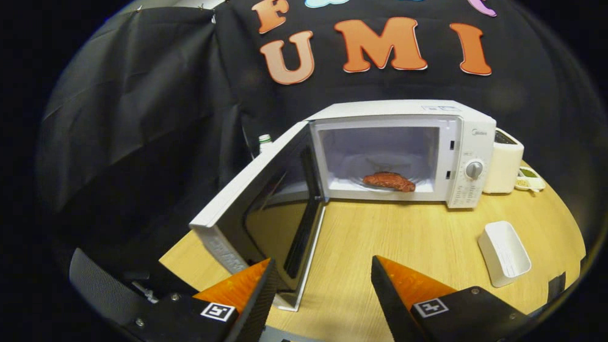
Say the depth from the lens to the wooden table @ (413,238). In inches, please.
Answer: About 13.1in.
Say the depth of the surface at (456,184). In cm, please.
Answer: About 33.3cm.
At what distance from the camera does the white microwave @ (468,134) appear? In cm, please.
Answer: About 27.2cm.
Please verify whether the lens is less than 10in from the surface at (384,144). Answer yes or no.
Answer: No.
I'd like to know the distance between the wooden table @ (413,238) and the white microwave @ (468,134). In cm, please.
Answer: About 25.8cm.
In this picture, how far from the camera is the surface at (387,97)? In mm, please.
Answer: About 735mm.
